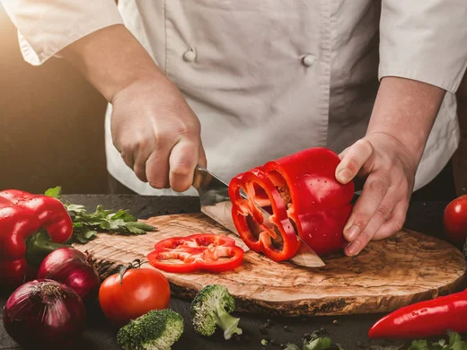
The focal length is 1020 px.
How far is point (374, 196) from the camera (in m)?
1.11
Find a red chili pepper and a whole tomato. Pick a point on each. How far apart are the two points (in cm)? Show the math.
Red chili pepper: pixel (460, 306), depth ~ 96.2 cm
Whole tomato: pixel (133, 294), depth ~ 96.1 cm
Gap across the image ~ 30.7 cm
Depth gap = 96.2 - 96.1 = 0.1 cm
Straight-line distance = sqrt(gap across the image**2 + depth gap**2) = sqrt(30.7**2 + 0.1**2) = 30.7 cm
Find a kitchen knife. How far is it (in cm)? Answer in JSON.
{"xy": [224, 214], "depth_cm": 119.3}
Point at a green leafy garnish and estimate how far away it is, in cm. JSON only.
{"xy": [99, 220], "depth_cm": 118.0}
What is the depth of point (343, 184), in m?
1.11
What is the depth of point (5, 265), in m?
1.05
